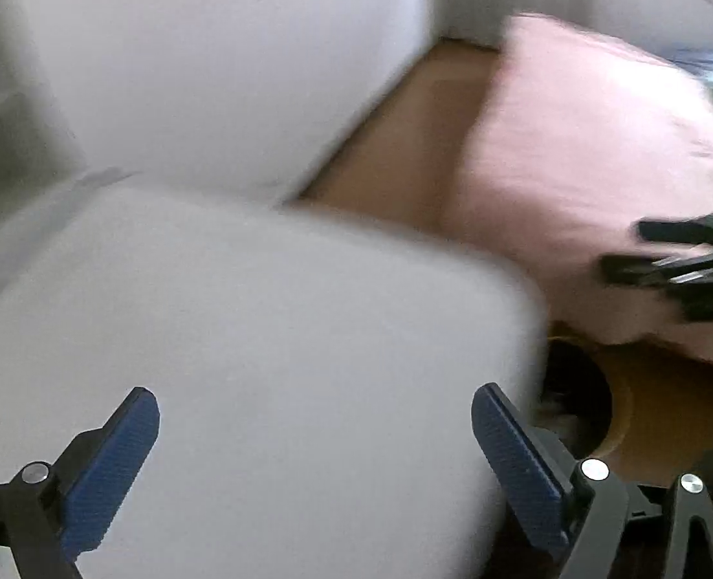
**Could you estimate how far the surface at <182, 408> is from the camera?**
7.4in

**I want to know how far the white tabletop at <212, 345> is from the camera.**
8.4in

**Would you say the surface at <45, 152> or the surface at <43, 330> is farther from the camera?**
The surface at <45, 152>

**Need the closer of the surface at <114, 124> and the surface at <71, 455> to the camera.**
The surface at <71, 455>

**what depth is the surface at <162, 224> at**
11.0in

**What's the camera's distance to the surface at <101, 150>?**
21.6in

